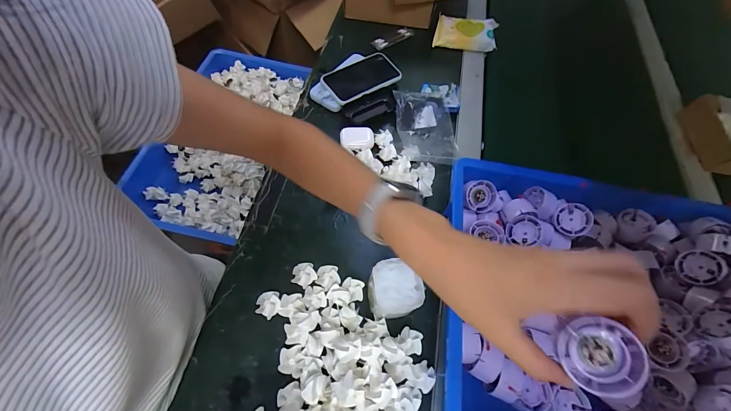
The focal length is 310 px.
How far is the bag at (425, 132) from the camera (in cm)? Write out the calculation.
Edge pixels: (425, 93), (425, 162)
True span across the view ≈ 12.6 cm
Span in pixels = 162 - 93 = 69 px
Depth = focal length · true span / span in pixels = 310 · 12.6 / 69 = 56.6 cm
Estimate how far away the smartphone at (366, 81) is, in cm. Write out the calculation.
Edge pixels: (332, 91), (394, 63)
True span across the view ≈ 13.3 cm
Span in pixels = √((394 - 332)² + (91 - 63)²) = 68 px
Depth = focal length · true span / span in pixels = 310 · 13.3 / 68 = 60.6 cm
